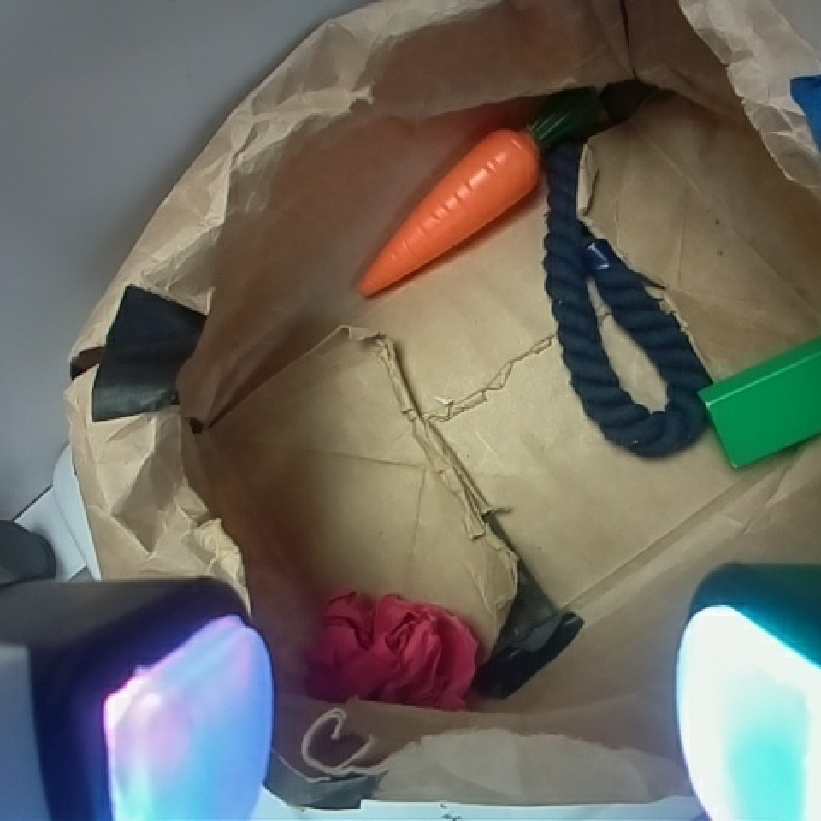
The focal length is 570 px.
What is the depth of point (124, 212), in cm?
19.6
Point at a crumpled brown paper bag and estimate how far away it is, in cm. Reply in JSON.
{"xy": [247, 310], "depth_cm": 24.2}
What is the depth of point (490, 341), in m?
0.248
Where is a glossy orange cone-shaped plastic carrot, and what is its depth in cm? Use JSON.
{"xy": [454, 209], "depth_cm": 24.1}
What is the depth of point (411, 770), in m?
0.113
